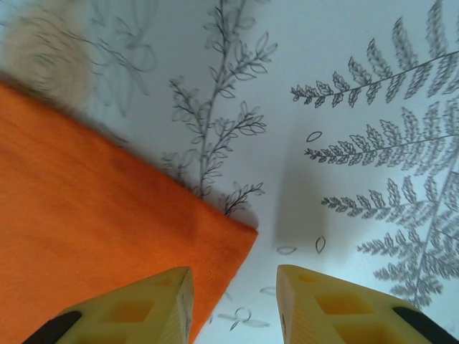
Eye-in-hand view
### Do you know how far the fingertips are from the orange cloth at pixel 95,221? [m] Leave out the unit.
0.06

